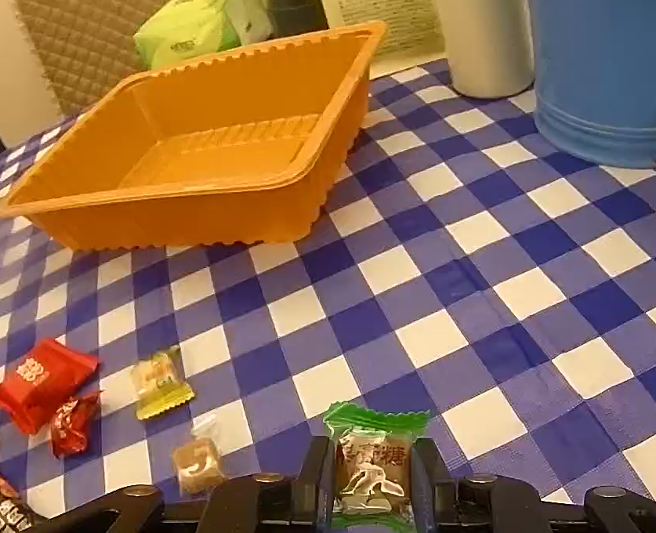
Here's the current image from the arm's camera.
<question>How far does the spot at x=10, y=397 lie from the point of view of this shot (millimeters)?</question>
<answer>Around 294 mm</answer>
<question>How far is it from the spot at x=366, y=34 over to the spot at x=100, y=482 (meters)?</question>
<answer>Around 0.356 m</answer>
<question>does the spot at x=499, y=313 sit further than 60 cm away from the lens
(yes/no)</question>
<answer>No</answer>
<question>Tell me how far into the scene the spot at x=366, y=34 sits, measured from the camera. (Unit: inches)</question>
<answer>Around 16.8 in</answer>
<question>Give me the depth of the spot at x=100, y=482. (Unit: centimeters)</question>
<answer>Around 26.6 cm</answer>
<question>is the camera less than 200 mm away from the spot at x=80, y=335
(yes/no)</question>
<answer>No</answer>
